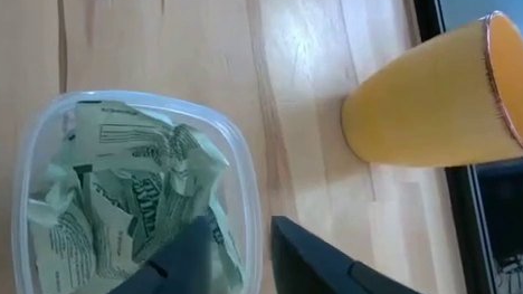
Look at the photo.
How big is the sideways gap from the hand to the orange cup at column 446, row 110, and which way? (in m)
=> The side-to-side move that centers the gripper on the orange cup at column 446, row 110 is 0.121 m to the right.
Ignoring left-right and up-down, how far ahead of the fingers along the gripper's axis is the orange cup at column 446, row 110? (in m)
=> The gripper's remaining advance to be level with the orange cup at column 446, row 110 is 0.111 m.
